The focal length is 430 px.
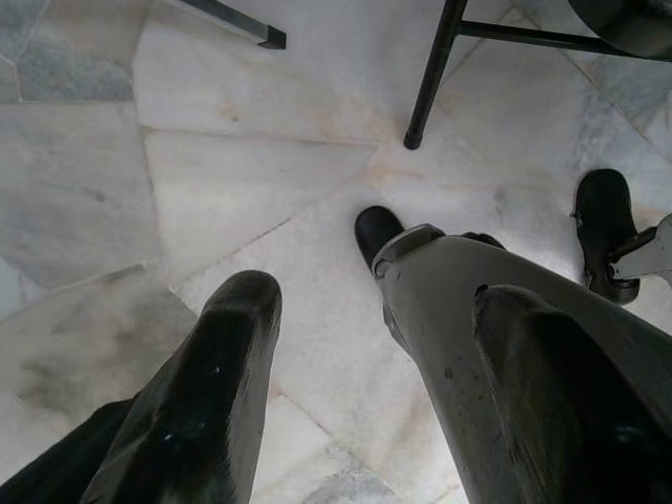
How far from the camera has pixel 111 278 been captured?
0.663 m

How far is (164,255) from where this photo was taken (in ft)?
2.147

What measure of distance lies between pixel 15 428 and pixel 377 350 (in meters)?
0.613

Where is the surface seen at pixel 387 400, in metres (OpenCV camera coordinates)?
(0.071, 0.233, 0.666)

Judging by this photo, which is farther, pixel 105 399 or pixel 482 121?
pixel 105 399

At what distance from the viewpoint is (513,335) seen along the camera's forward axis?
0.082 meters

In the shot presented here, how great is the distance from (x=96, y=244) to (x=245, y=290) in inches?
26.64

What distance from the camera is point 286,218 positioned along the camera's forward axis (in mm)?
641

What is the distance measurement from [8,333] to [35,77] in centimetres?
40.1

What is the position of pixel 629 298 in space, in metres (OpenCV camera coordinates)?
(0.403, 0.068, 0.600)

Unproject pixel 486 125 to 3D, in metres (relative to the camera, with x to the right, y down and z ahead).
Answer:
(0.209, -0.181, 0.619)

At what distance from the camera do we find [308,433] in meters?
0.677

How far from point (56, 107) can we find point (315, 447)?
655 mm

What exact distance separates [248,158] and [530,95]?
41.8 centimetres

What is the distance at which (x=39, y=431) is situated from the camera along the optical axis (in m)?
0.703

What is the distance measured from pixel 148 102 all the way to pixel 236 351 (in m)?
0.666

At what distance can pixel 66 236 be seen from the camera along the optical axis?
2.161 feet

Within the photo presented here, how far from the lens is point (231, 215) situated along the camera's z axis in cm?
64.3

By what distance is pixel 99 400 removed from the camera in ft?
2.267
